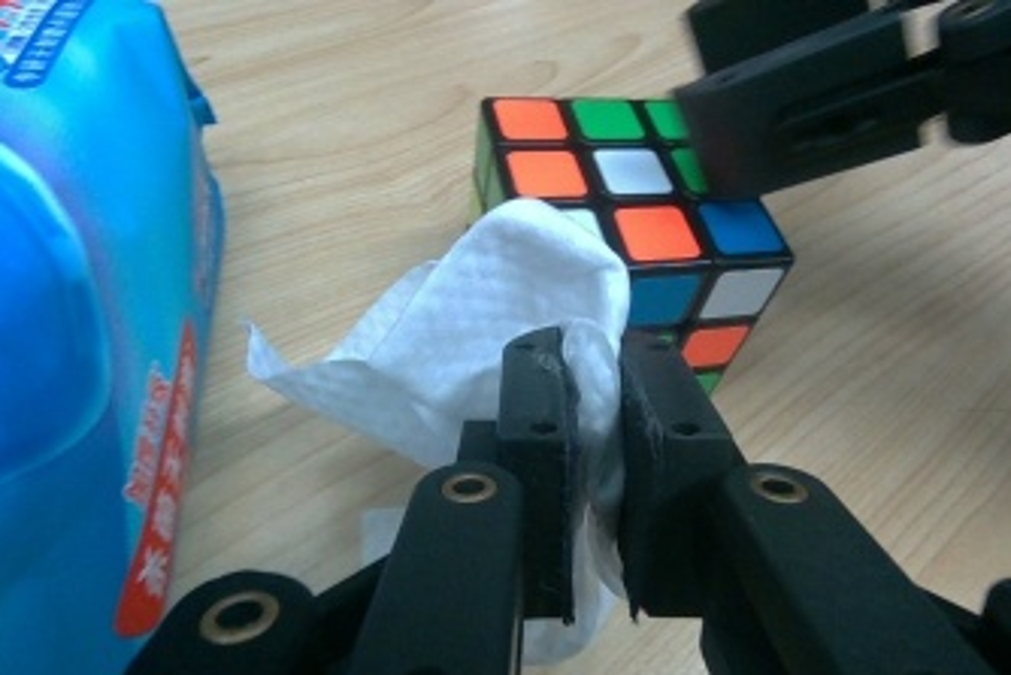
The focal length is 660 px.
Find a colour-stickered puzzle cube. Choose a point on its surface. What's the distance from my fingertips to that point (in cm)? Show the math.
Where the fingertips would meet: pixel (579, 407), depth ≈ 11.4 cm
Colour-stickered puzzle cube: pixel (591, 155), depth ≈ 13.2 cm
Forward = object depth - fingertip depth = 13.2 - 11.4 = 1.8 cm
Right of the fingertips ≈ 0.4 cm
Down from the fingertips ≈ -4.9 cm
Total distance = sqrt(forward^2 + right^2 + down^2) = sqrt(1.8^2 + 0.4^2 + (-4.9)^2) = 5.2 cm
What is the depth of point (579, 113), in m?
0.143
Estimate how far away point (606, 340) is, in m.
0.085
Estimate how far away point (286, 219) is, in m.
0.196
